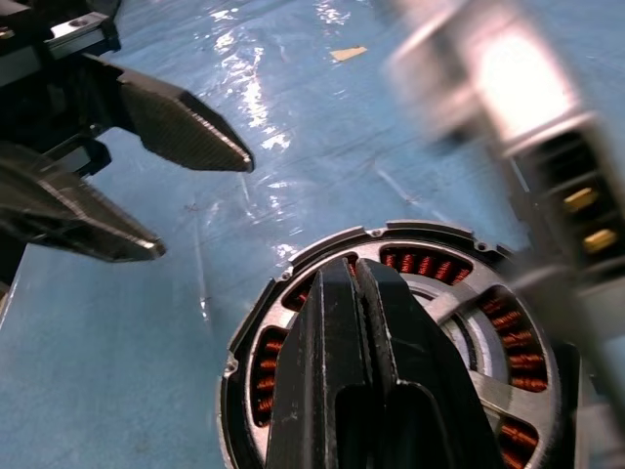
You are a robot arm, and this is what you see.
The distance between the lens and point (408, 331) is 6.7 cm.
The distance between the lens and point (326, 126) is 25.9 cm.
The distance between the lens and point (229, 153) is 12.0 cm.
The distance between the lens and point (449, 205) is 17.8 cm.
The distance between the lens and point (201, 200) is 24.5 cm.
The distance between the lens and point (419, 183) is 19.6 cm.
